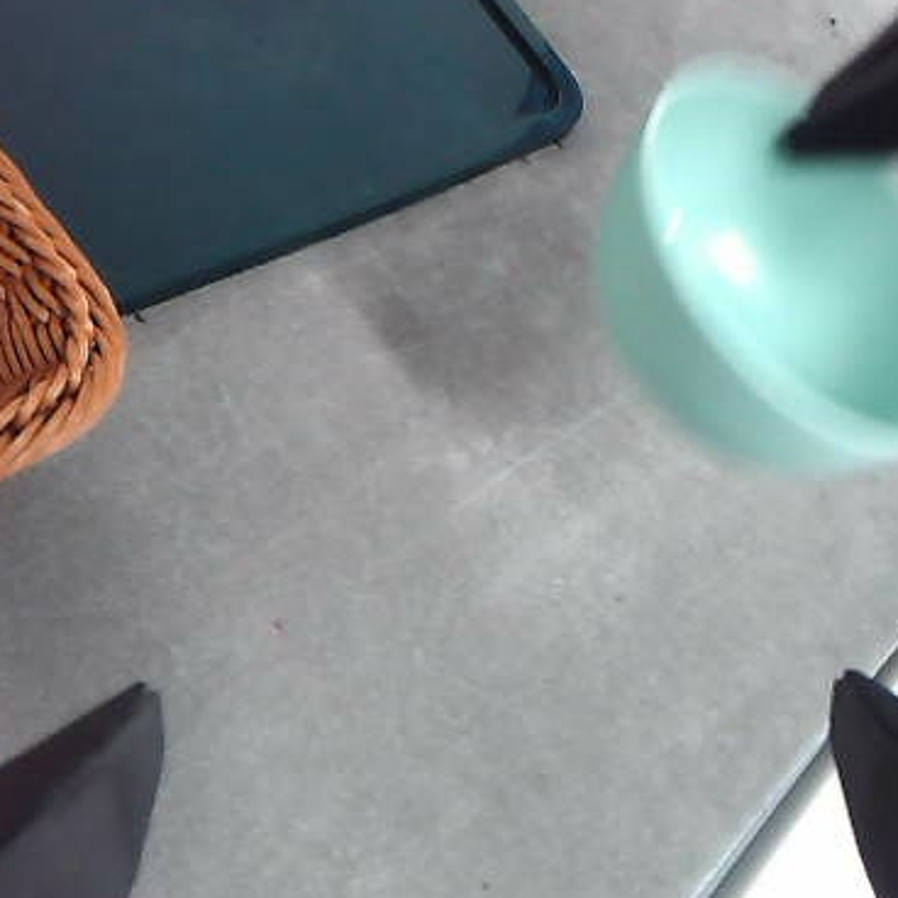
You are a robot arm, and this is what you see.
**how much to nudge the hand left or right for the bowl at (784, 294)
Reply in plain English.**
Just about 3.6 inches right.

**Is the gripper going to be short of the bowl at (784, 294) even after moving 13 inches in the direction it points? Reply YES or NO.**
NO

